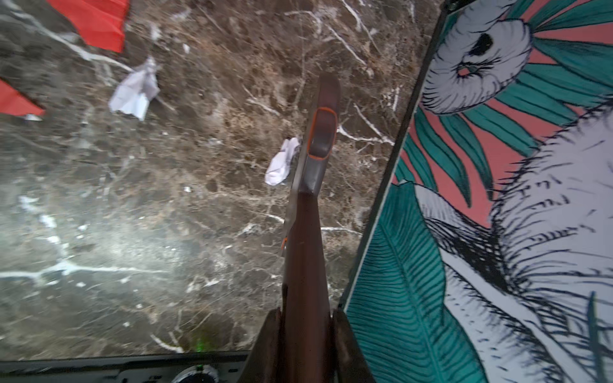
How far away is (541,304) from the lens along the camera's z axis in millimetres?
254

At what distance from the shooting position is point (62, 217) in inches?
9.33

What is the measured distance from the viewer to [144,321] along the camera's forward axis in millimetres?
293

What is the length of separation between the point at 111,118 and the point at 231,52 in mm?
154

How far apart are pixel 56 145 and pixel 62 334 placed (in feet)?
0.69

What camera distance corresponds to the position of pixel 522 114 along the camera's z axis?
1.040 feet

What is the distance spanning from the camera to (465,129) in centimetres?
38.2

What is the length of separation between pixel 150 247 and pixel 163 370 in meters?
0.17

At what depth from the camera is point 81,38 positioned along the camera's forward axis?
216mm

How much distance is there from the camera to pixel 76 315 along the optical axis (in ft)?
0.85

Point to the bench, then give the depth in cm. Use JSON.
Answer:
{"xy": [166, 232], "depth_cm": 28.2}

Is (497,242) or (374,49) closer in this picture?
(497,242)

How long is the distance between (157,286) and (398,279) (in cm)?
40.4

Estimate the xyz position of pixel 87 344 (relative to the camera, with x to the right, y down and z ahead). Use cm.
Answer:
(-27.4, 17.2, 27.0)

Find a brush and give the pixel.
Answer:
(320, 132)

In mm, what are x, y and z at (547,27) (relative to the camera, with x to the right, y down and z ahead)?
(360, -238, 319)

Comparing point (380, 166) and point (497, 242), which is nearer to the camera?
point (497, 242)

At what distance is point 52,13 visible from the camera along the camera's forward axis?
205 millimetres

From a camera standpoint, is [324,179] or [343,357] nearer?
[343,357]
